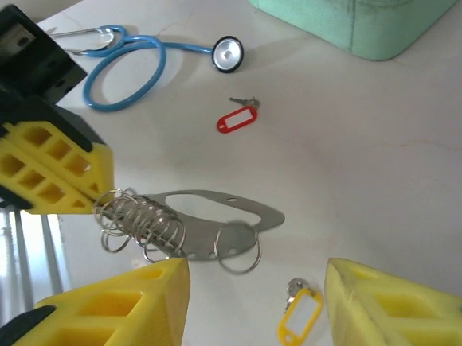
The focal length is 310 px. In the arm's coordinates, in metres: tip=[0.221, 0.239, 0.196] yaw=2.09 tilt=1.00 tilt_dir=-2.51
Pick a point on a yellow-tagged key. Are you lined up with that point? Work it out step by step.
Yellow-tagged key: pixel (299, 315)
Going straight down, the gripper lands at: (295, 316)
Gap right in the picture ≈ 0.004 m
Gap up in the picture ≈ 0.000 m
Picture right, in the arm's axes = (cos(yaw), sin(yaw)) = (cos(2.09), sin(2.09)) = (-0.496, 0.868)
Picture up, in the arm's axes = (-sin(yaw), cos(yaw)) = (-0.868, -0.496)
Move = gap right * picture right + gap up * picture up = 0.004 * (-0.496, 0.868) + 0.000 * (-0.868, -0.496) = (-0.002, 0.003) m
Target = tip + move = (0.221, 0.239) + (-0.002, 0.003) = (0.219, 0.242) m
Length of the move = sqrt((-0.002)^2 + 0.003^2) = 0.004 m
Lined up (within 0.02 m)? 0.004 < 0.02, so yes
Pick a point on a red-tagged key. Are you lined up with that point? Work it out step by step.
Red-tagged key: pixel (237, 118)
Going straight down, the gripper lands at: (295, 316)
Gap right in the picture ≈ -0.053 m
Gap up in the picture ≈ 0.203 m
Picture right, in the arm's axes = (cos(yaw), sin(yaw)) = (cos(2.09), sin(2.09)) = (-0.496, 0.868)
Picture up, in the arm's axes = (-sin(yaw), cos(yaw)) = (-0.868, -0.496)
Move = gap right * picture right + gap up * picture up = -0.053 * (-0.496, 0.868) + 0.203 * (-0.868, -0.496) = (-0.150, -0.147) m
Target = tip + move = (0.221, 0.239) + (-0.150, -0.147) = (0.071, 0.092) m
Length of the move = sqrt((-0.150)^2 + (-0.147)^2) = 0.210 m
Lined up (within 0.02 m)? 0.210 >= 0.02, so no
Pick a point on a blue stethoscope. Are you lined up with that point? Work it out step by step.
Blue stethoscope: pixel (228, 54)
Going straight down, the gripper lands at: (295, 316)
Gap right in the picture ≈ -0.066 m
Gap up in the picture ≈ 0.298 m
Picture right, in the arm's axes = (cos(yaw), sin(yaw)) = (cos(2.09), sin(2.09)) = (-0.496, 0.868)
Picture up, in the arm's axes = (-sin(yaw), cos(yaw)) = (-0.868, -0.496)
Move = gap right * picture right + gap up * picture up = -0.066 * (-0.496, 0.868) + 0.298 * (-0.868, -0.496) = (-0.226, -0.205) m
Target = tip + move = (0.221, 0.239) + (-0.226, -0.205) = (-0.005, 0.034) m
Length of the move = sqrt((-0.226)^2 + (-0.205)^2) = 0.305 m
Lined up (within 0.02 m)? 0.305 >= 0.02, so no
